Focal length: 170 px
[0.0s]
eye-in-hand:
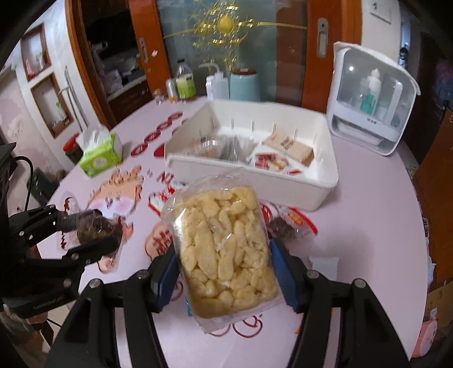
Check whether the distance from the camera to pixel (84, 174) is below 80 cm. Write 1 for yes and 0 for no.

1

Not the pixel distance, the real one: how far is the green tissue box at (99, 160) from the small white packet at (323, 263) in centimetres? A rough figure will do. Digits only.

59

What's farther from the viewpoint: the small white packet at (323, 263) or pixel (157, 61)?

pixel (157, 61)

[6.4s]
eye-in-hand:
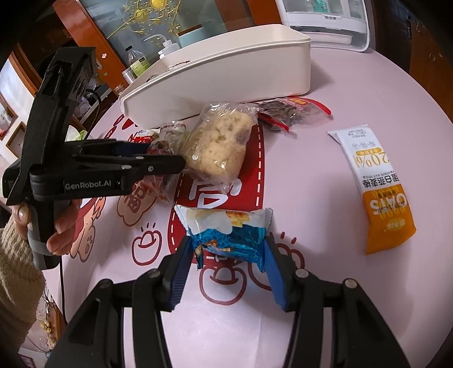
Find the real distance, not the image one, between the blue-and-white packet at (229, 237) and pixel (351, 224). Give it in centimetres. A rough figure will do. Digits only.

10

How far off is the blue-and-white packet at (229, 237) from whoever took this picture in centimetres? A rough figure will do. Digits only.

10

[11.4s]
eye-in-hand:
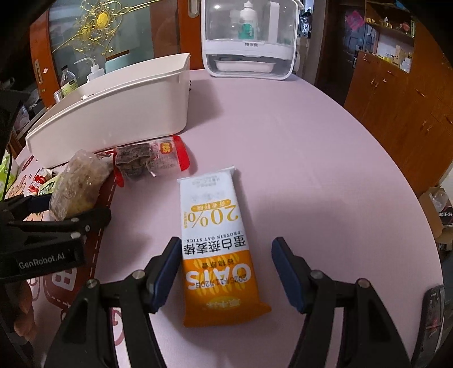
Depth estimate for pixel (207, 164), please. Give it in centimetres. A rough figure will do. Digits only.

18

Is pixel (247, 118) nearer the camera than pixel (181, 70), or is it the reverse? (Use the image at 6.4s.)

pixel (247, 118)

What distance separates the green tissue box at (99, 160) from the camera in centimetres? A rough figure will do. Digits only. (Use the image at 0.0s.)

39

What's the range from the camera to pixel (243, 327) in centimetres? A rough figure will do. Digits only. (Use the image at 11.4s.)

9

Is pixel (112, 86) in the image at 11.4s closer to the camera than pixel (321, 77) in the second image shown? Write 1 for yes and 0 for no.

0

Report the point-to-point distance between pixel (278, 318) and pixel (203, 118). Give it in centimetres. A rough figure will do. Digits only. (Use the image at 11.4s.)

26

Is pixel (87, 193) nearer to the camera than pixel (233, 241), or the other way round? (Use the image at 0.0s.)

pixel (233, 241)

